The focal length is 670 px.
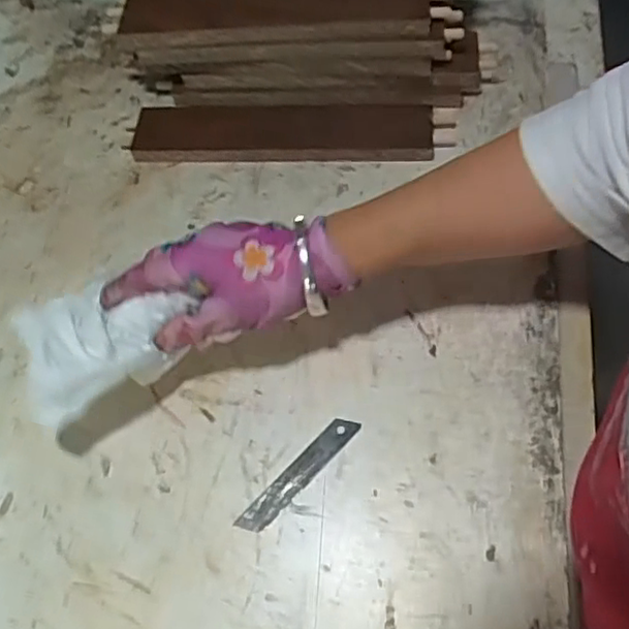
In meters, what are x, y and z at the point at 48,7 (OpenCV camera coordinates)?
(-0.281, -0.324, 0.706)

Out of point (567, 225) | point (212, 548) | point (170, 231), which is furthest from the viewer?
point (170, 231)

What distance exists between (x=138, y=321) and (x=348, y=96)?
0.27 m

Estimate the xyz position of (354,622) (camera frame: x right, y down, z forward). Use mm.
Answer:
(24, 184, 406)

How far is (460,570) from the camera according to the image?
0.41m

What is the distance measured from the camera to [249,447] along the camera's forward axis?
1.512ft

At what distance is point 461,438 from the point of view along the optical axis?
447 millimetres

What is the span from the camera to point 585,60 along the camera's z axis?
25.52 inches

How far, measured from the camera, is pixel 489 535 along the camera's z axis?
420mm

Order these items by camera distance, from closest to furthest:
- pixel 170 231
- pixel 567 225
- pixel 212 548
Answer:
pixel 567 225
pixel 212 548
pixel 170 231

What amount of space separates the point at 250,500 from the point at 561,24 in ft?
1.73

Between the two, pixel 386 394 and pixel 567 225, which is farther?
pixel 386 394

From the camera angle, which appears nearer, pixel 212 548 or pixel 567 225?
pixel 567 225

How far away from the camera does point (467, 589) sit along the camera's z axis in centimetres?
40.7

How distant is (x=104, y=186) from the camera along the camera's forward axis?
0.58 m

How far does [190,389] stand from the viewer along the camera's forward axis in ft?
1.59

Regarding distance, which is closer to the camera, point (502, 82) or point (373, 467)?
point (373, 467)

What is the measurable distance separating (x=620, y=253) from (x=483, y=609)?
22.8cm

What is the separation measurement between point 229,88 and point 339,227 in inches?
9.33

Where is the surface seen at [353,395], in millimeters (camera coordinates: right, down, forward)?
(27, 56, 469)

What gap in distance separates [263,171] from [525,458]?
30.8cm

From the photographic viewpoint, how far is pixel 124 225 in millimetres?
547

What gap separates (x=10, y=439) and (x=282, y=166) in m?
0.29
